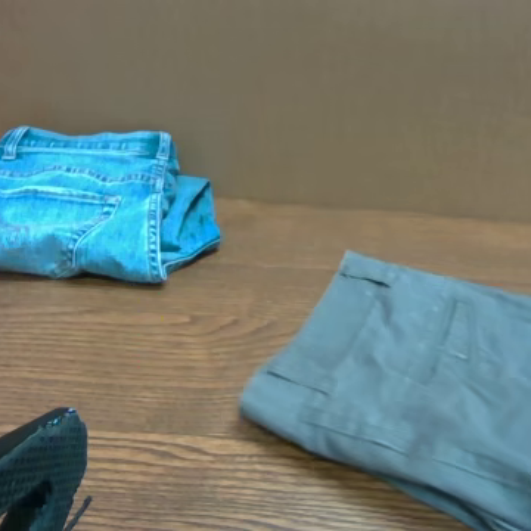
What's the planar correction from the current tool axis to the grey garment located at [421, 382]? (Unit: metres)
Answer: Right 0.072 m, then down 0.142 m
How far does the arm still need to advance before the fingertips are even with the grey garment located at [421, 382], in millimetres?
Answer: Roughly 188 mm
